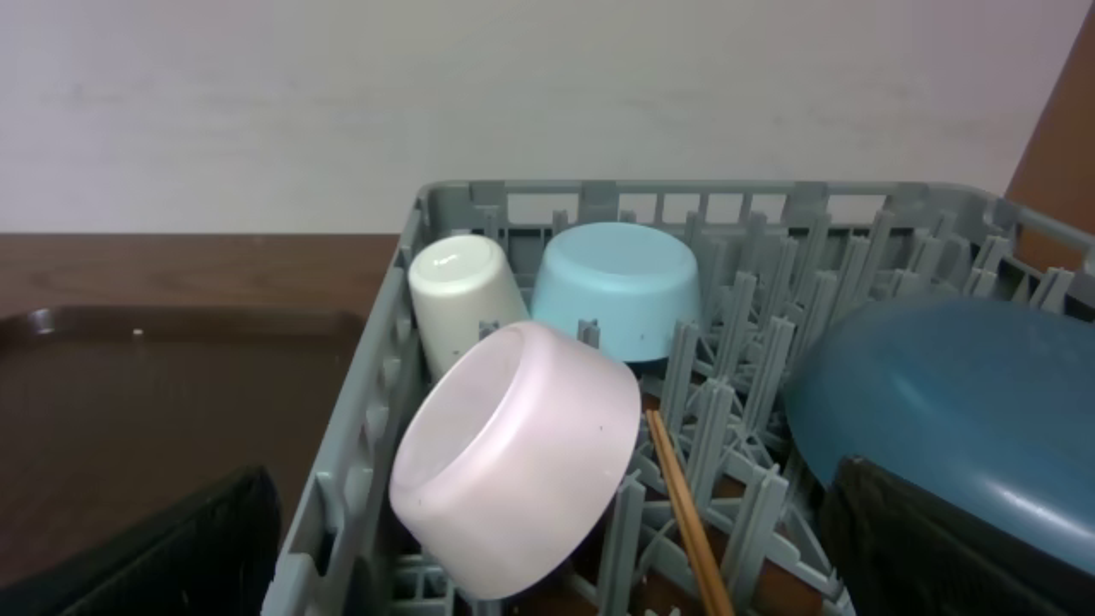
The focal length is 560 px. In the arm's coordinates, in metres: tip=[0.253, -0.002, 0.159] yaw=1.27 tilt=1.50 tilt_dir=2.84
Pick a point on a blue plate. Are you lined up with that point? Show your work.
Blue plate: at (958, 402)
Spot straight below the gripper: below the image
Offset right in the image ≈ 0.161 m
Offset up in the image ≈ 0.104 m
Image right, in the arm's axes = (cos(yaw), sin(yaw)) = (cos(1.27), sin(1.27)) = (0.296, 0.955)
Image up, in the arm's axes = (-sin(yaw), cos(yaw)) = (-0.955, 0.296)
Move = offset right · image right + offset up · image up = 0.161 · (0.296, 0.955) + 0.104 · (-0.955, 0.296) = (-0.052, 0.185) m
Goal = tip + move = (0.253, -0.002) + (-0.052, 0.185) = (0.201, 0.183) m
Distance to move = √((-0.052)² + 0.185²) = 0.192 m
Lined up (within 0.02 m)? 0.192 ≥ 0.02, so no
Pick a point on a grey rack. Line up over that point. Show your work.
Grey rack: at (351, 471)
Spot straight below the gripper: below the image
Offset right in the image ≈ -0.073 m
Offset up in the image ≈ 0.087 m
Image right, in the arm's axes = (cos(yaw), sin(yaw)) = (cos(1.27), sin(1.27)) = (0.296, 0.955)
Image up, in the arm's axes = (-sin(yaw), cos(yaw)) = (-0.955, 0.296)
Move = offset right · image right + offset up · image up = -0.073 · (0.296, 0.955) + 0.087 · (-0.955, 0.296) = (-0.105, -0.044) m
Goal = tip + move = (0.253, -0.002) + (-0.105, -0.044) = (0.148, -0.046) m
Distance to move = √((-0.105)² + (-0.044)²) = 0.114 m
Lined up to begin with (within 0.02 m)? 0.114 ≥ 0.02, so no
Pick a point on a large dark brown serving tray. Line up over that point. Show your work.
Large dark brown serving tray: at (154, 394)
Spot straight below the gripper: below the image
Offset right in the image ≈ -0.264 m
Offset up in the image ≈ 0.229 m
Image right, in the arm's axes = (cos(yaw), sin(yaw)) = (cos(1.27), sin(1.27)) = (0.296, 0.955)
Image up, in the arm's axes = (-sin(yaw), cos(yaw)) = (-0.955, 0.296)
Move = offset right · image right + offset up · image up = -0.264 · (0.296, 0.955) + 0.229 · (-0.955, 0.296) = (-0.297, -0.184) m
Goal = tip + move = (0.253, -0.002) + (-0.297, -0.184) = (-0.044, -0.186) m
Distance to move = √((-0.297)² + (-0.184)²) = 0.349 m
Lined up to begin with (within 0.02 m)? 0.349 ≥ 0.02, so no
